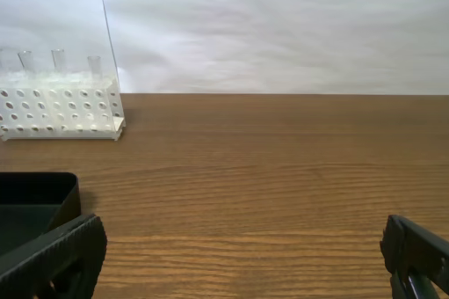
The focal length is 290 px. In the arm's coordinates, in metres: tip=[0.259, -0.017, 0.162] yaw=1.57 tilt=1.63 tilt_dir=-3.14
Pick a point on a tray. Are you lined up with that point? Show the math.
Tray: pixel (11, 212)
Going straight down, the gripper lands: below the image
Error right in the image ≈ -0.266 m
Error up in the image ≈ 0.147 m
Image right, in the arm's axes = (cos(yaw), sin(yaw)) = (cos(1.57), sin(1.57)) = (0.001, 1.000)
Image up, in the arm's axes = (-sin(yaw), cos(yaw)) = (-1.000, 0.001)
Move = error right × image right + error up × image up = -0.266 × (0.001, 1.000) + 0.147 × (-1.000, 0.001) = (-0.147, -0.266) m
New position = tip + move = (0.259, -0.017) + (-0.147, -0.266) = (0.112, -0.283) m
Length of the move = √((-0.147)² + (-0.266)²) = 0.304 m
Lined up (within 0.02 m)? 0.304 ≥ 0.02, so no
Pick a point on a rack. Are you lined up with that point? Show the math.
Rack: pixel (52, 111)
Going straight down, the gripper lands: below the image
Error right in the image ≈ -0.308 m
Error up in the image ≈ 0.306 m
Image right, in the arm's axes = (cos(yaw), sin(yaw)) = (cos(1.57), sin(1.57)) = (0.001, 1.000)
Image up, in the arm's axes = (-sin(yaw), cos(yaw)) = (-1.000, 0.001)
Move = error right × image right + error up × image up = -0.308 × (0.001, 1.000) + 0.306 × (-1.000, 0.001) = (-0.306, -0.308) m
New position = tip + move = (0.259, -0.017) + (-0.306, -0.308) = (-0.047, -0.325) m
Length of the move = √((-0.306)² + (-0.308)²) = 0.434 m
Lined up (within 0.02 m)? 0.434 ≥ 0.02, so no
